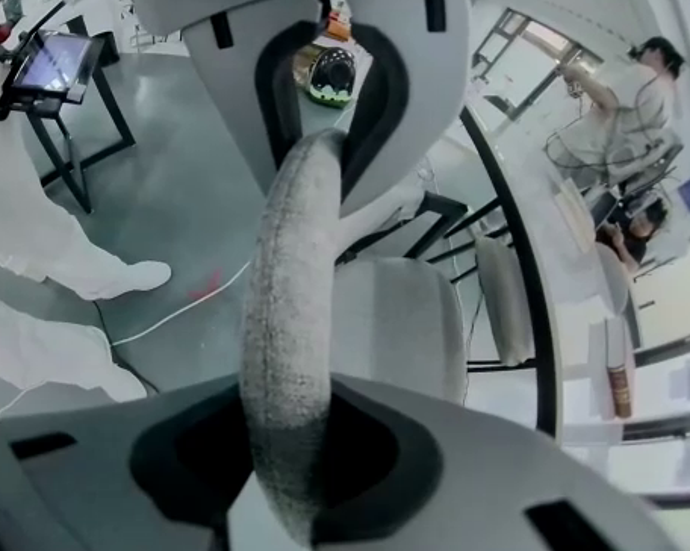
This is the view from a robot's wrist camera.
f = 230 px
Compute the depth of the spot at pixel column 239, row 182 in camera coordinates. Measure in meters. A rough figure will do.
0.93 meters
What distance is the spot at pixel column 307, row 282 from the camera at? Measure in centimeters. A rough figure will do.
8 centimeters
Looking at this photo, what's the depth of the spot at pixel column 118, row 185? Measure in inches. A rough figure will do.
26 inches
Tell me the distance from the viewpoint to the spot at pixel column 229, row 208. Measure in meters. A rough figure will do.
0.87 meters
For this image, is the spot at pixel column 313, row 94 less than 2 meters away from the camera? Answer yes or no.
yes
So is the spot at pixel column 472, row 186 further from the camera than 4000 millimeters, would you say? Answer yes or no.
no
